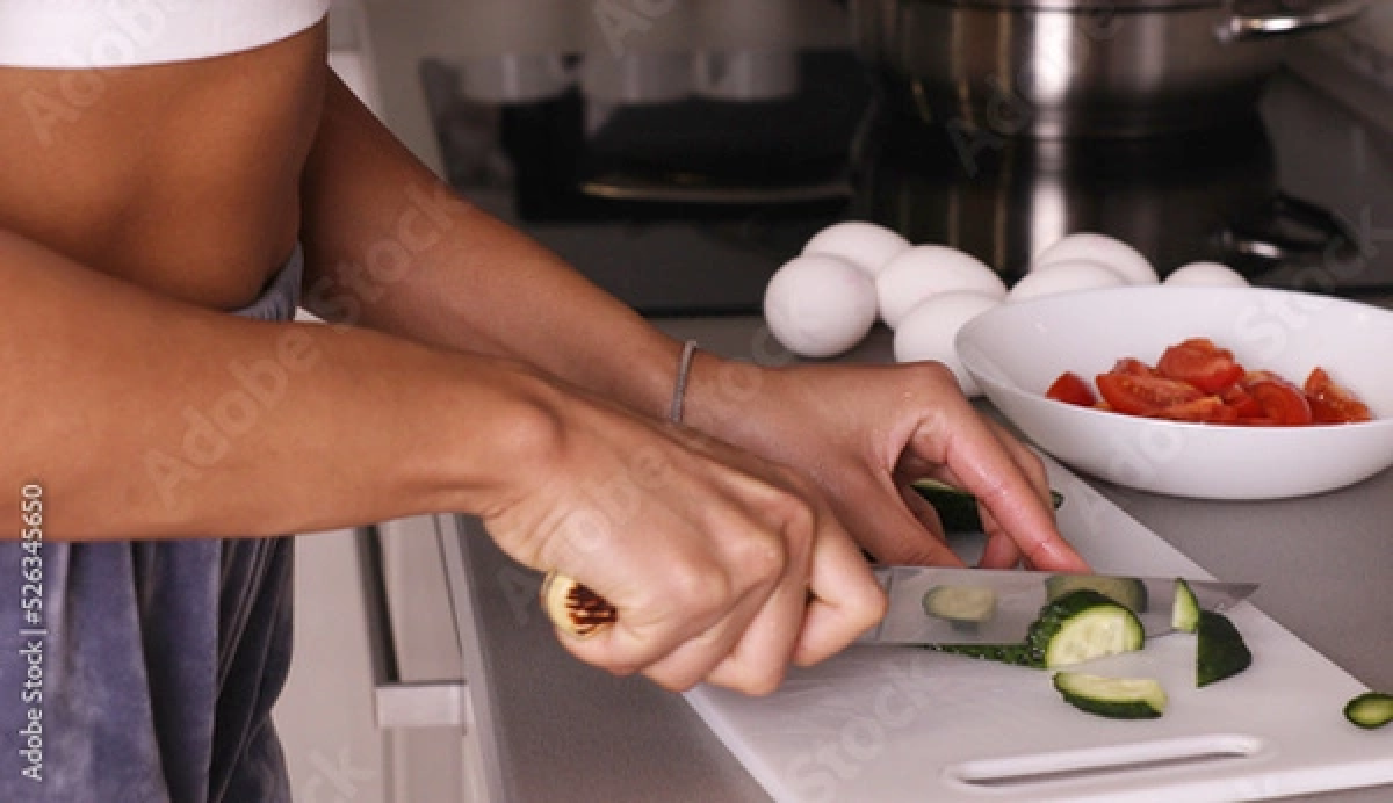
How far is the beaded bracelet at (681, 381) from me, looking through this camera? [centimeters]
It's roughly 141.7 centimeters from the lens.

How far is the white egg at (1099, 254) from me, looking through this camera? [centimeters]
It's roughly 168.4 centimeters from the lens.

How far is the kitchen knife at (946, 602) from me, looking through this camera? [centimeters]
It's roughly 130.6 centimeters from the lens.

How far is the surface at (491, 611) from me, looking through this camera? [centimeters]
It's roughly 137.6 centimeters from the lens.

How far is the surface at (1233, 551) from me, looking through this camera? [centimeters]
It's roughly 143.8 centimeters from the lens.

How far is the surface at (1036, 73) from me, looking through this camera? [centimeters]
It's roughly 193.5 centimeters from the lens.

